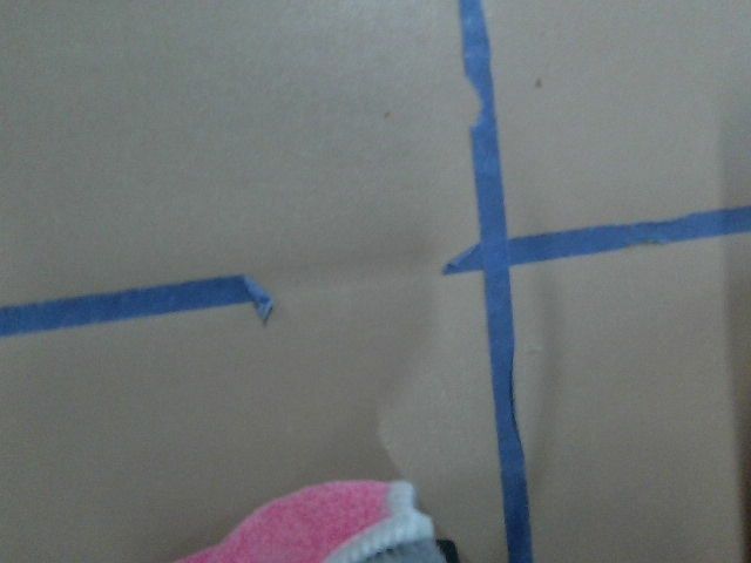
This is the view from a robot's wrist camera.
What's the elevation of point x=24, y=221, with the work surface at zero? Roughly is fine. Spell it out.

Zero millimetres.

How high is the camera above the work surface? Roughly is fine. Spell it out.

Two hundred five millimetres.

